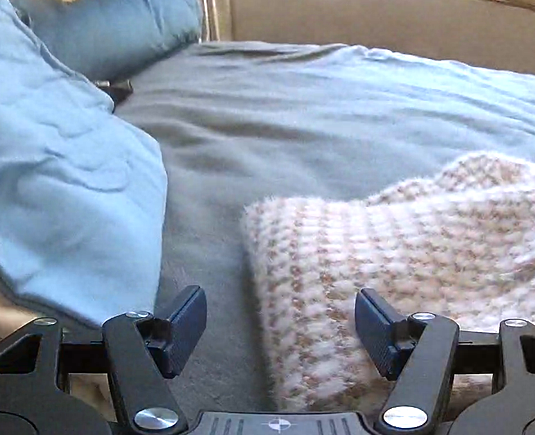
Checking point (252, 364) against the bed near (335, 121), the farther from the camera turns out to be the bed near (335, 121).
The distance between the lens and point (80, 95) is 32.9 cm.
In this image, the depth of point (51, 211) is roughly 17.6 cm.
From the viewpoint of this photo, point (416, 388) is 7.2 cm away.
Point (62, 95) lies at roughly 29.7 cm from the camera.
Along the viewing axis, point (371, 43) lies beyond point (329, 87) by 83.1 cm.
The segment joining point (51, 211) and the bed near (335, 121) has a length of 33.9 cm.
